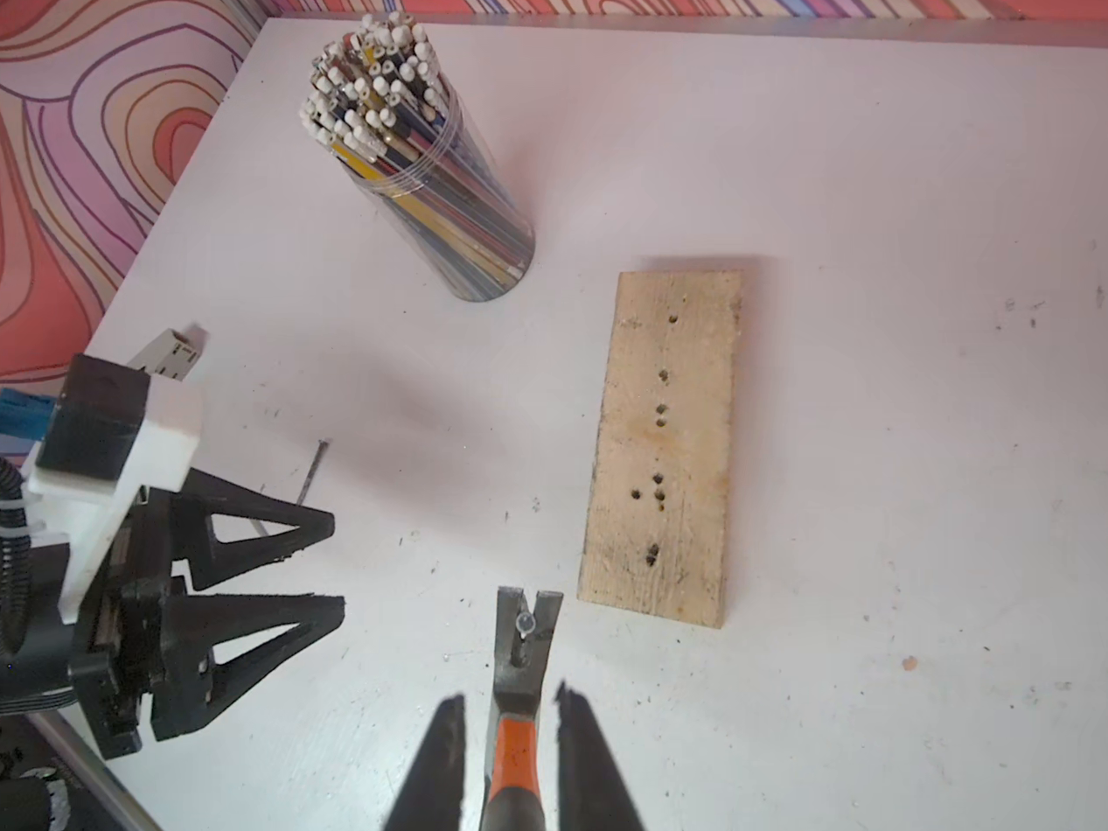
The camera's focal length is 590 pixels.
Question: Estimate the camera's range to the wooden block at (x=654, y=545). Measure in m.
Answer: 0.339

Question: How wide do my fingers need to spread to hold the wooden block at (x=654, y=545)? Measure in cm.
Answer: 7.8

